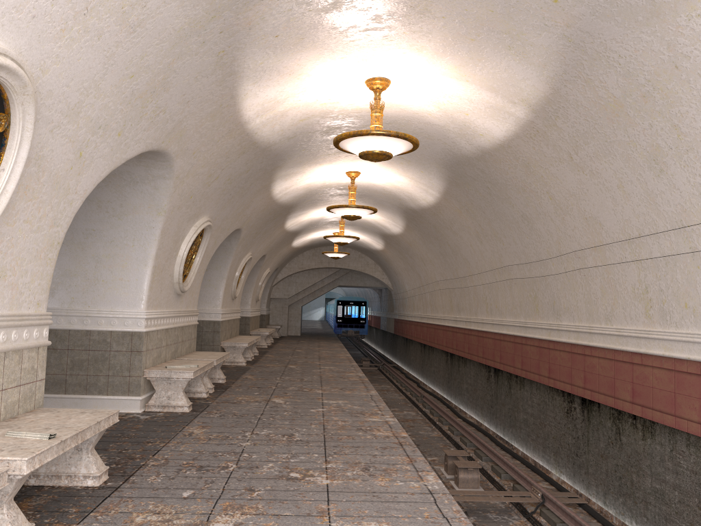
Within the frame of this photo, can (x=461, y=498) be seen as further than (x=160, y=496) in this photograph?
Yes

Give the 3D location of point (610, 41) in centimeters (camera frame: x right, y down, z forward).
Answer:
(207, -176, 483)

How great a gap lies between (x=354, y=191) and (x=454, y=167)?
274 centimetres

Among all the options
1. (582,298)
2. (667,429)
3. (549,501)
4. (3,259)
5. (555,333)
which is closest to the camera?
(3,259)

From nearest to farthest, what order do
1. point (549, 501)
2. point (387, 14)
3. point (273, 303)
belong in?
point (387, 14) < point (549, 501) < point (273, 303)

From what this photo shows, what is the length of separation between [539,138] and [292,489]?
475 cm

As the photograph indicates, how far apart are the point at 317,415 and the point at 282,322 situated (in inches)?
794

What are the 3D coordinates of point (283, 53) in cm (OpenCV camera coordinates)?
(-65, -203, 589)

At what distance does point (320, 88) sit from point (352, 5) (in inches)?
74.4

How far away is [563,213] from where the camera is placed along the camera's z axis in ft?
25.4

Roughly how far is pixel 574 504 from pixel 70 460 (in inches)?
238

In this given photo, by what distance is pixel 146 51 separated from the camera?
442 cm

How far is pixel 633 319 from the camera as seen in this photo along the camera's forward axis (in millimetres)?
6660

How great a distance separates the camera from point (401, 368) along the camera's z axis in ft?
80.4

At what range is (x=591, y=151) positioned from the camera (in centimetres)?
631

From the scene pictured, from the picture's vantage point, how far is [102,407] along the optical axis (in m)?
7.32

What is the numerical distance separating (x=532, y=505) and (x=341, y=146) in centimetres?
501

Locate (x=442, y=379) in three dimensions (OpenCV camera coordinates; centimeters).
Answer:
(257, 324, 1696)

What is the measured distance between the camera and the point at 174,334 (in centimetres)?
905

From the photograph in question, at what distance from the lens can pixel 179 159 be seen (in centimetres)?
657

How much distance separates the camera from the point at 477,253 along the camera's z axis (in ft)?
39.6

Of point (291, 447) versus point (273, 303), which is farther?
point (273, 303)

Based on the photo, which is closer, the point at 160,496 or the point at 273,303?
the point at 160,496
